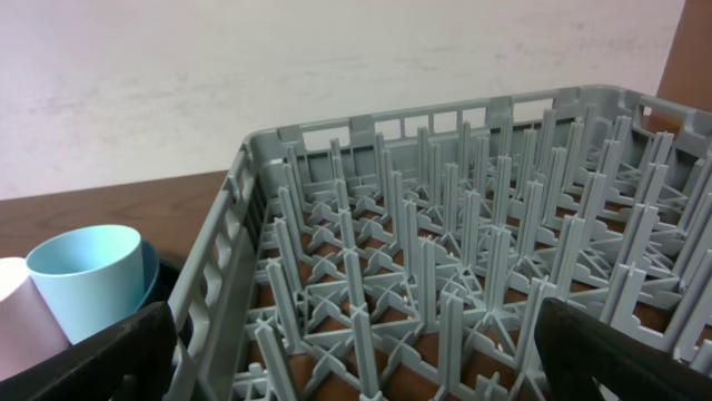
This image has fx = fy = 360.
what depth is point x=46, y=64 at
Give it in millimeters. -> 519
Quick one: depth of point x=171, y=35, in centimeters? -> 51.2
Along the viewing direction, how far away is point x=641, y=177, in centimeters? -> 43.4
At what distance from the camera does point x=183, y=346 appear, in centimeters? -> 20.5
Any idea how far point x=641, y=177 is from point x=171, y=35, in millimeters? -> 648
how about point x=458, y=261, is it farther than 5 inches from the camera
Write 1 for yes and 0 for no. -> 1
